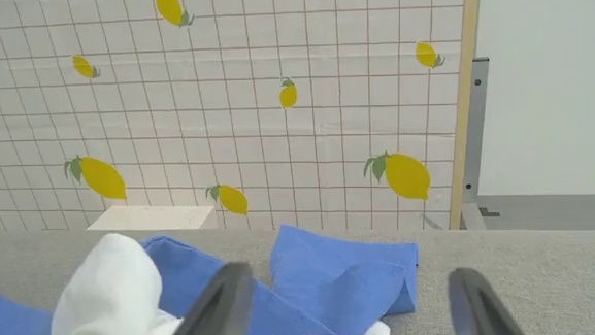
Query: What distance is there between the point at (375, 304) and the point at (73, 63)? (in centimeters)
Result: 86.3
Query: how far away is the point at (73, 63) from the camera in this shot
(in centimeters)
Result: 96.2
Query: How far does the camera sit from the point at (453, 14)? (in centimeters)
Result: 81.9
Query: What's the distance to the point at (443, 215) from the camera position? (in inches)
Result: 37.2
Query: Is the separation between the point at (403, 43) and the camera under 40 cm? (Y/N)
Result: N.
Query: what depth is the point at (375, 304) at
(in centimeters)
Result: 26.6
